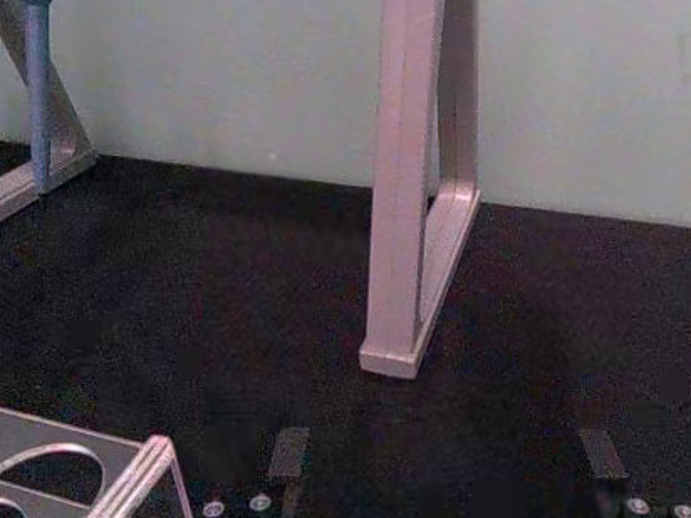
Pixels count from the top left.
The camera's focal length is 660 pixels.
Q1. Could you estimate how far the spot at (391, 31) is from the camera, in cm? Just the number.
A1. 24.3

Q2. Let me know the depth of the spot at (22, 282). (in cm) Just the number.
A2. 36.7

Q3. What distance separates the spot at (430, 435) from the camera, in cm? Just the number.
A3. 25.9

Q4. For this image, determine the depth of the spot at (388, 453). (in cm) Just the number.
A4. 25.3

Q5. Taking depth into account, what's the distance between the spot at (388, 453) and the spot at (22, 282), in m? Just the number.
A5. 0.227

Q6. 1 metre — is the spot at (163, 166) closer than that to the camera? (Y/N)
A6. Y.

